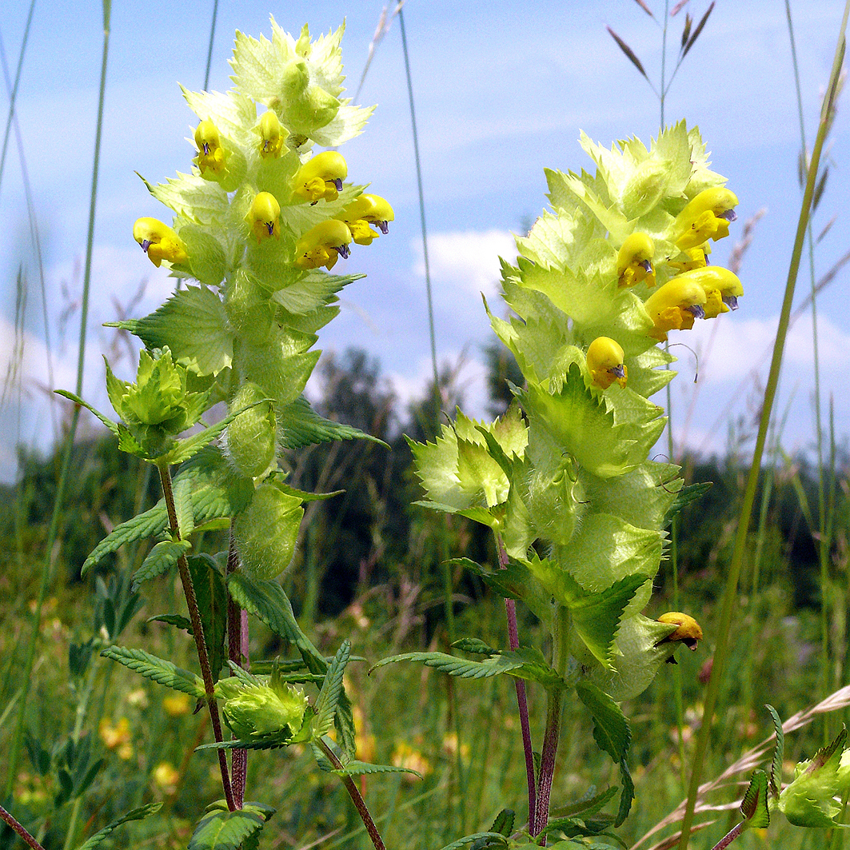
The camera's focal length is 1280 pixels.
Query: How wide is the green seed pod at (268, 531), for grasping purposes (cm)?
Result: 1.2 cm
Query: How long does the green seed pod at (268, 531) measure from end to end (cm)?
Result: 1.6 cm
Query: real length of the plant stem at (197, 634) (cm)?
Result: 5.9 cm
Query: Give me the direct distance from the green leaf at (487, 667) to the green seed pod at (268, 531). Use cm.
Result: 5.0 cm
